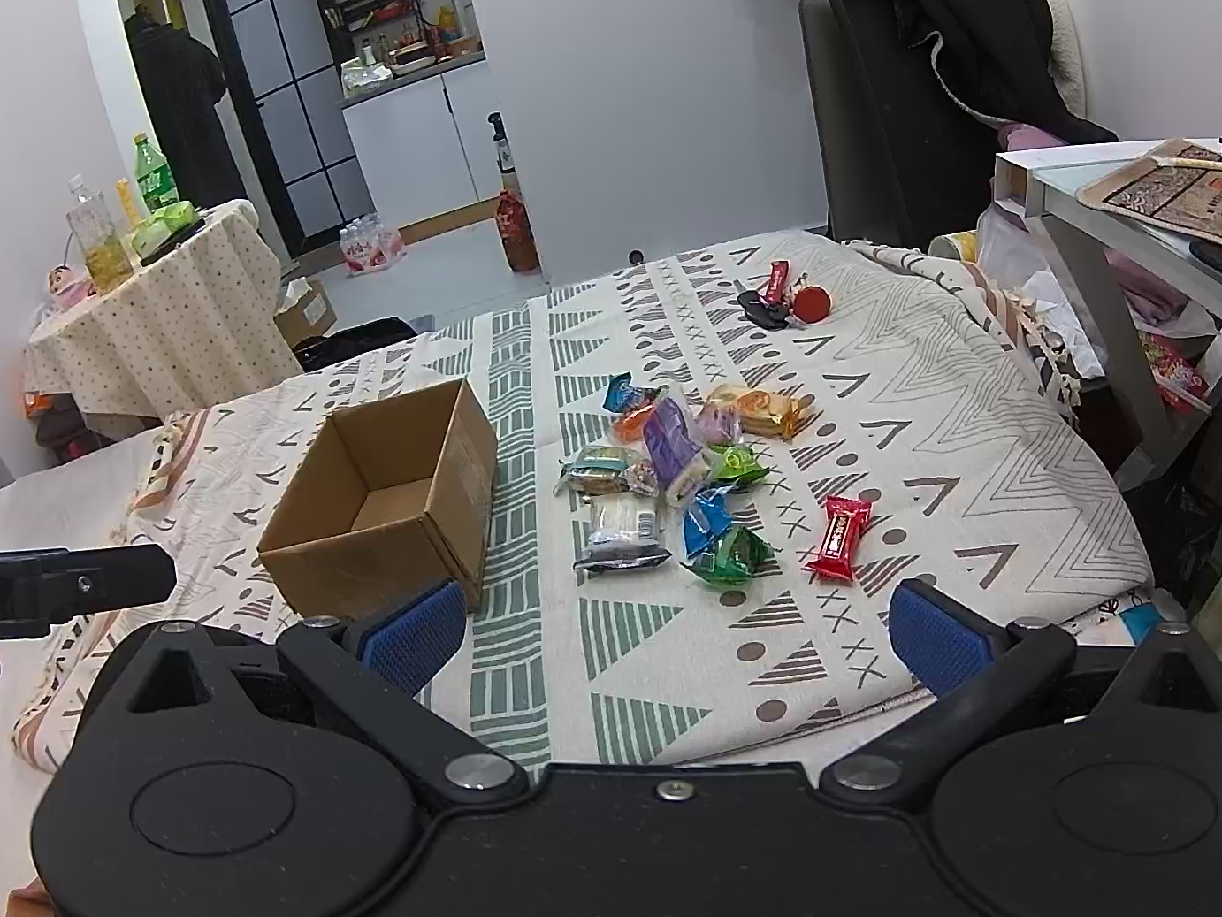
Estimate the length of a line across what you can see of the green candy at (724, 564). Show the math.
Physical span ≈ 4.9 cm
Endpoints: (705, 581), (759, 537)
Apparent span = √((759 − 705)² + (581 − 537)²) = 70 px
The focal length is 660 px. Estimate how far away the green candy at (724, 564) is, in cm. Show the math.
Distance from the camera = focal length × physical span / apparent span = 660 × 4.9 / 70 = 46.2 cm
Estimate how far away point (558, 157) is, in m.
1.727
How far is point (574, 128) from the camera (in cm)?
168.5
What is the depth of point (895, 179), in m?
0.823
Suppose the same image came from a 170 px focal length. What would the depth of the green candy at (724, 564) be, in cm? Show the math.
Distance from the camera = focal length × physical span / apparent span = 170 × 4.9 / 70 = 11.9 cm
